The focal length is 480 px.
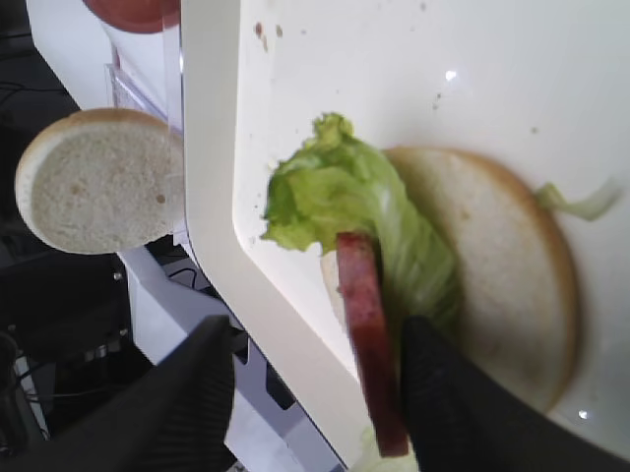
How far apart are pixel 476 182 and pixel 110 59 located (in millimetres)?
348

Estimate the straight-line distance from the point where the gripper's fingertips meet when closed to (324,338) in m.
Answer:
0.111

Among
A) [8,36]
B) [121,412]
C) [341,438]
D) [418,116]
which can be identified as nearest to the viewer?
[121,412]

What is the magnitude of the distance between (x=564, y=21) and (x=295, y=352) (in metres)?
0.173

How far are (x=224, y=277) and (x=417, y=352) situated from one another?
175 millimetres

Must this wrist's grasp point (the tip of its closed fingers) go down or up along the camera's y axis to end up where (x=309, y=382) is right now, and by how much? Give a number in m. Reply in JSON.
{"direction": "down", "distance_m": 0.039}

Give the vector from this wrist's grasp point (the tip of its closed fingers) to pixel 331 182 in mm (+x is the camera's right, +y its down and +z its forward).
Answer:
(4, -43, 5)

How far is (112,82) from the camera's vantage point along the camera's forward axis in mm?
378

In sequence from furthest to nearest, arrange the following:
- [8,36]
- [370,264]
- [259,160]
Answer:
[8,36] → [259,160] → [370,264]

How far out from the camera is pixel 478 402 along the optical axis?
0.260 ft

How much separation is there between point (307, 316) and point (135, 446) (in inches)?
6.65

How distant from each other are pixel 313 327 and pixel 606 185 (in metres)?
0.154

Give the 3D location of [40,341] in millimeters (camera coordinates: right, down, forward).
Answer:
(-230, 100, 403)

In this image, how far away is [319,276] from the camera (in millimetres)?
215

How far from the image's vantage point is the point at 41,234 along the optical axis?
0.264 meters

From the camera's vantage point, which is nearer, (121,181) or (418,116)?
(418,116)

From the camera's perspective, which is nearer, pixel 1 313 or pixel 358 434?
pixel 358 434

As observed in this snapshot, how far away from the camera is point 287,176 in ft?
0.414

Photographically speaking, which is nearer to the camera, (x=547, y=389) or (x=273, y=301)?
(x=547, y=389)

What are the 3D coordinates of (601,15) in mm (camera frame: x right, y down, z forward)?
(58, -42, 99)

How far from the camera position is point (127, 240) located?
0.296 m

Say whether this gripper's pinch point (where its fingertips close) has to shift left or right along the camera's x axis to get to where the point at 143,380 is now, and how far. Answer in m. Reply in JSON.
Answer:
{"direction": "left", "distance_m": 0.031}

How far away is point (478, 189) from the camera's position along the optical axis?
0.396 ft

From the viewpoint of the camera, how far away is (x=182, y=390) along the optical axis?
0.084m

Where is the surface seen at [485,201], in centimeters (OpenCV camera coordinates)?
(4.2, -0.5, 12.0)

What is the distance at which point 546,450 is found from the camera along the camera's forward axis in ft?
0.214
